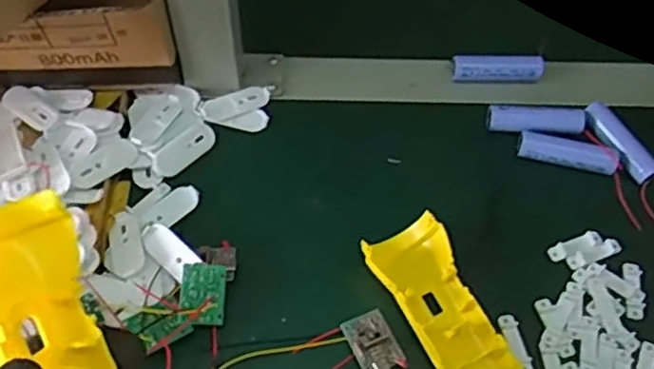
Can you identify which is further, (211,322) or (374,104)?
(374,104)

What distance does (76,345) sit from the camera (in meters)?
0.279

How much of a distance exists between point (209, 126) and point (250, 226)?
3.14 inches

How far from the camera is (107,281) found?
0.411 meters

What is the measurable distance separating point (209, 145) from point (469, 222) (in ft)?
0.595

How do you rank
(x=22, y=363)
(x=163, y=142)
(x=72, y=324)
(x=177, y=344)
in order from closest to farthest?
1. (x=22, y=363)
2. (x=72, y=324)
3. (x=177, y=344)
4. (x=163, y=142)

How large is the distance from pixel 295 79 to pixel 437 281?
18.3 cm

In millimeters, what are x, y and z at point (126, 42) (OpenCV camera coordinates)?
(-126, -89, 438)

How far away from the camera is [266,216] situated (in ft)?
1.499

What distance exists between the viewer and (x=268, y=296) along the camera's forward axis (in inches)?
16.86

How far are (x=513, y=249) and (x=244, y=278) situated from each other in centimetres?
17.1

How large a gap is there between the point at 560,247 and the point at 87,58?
32.6 cm

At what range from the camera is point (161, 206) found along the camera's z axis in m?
0.452

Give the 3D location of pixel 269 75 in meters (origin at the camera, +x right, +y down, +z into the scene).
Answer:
(-0.042, -0.079, 0.508)

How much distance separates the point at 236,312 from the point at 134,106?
6.57 inches

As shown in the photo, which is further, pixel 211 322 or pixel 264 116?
pixel 264 116

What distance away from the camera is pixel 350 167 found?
47.6 centimetres

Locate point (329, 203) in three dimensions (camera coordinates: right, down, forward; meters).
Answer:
(0.002, 0.012, 0.464)

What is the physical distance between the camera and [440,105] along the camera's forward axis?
19.78 inches

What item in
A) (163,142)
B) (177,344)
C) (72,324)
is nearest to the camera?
(72,324)

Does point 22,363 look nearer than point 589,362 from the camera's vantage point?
Yes

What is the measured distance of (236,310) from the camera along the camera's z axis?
42.2 cm

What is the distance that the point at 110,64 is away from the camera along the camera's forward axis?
1.491ft
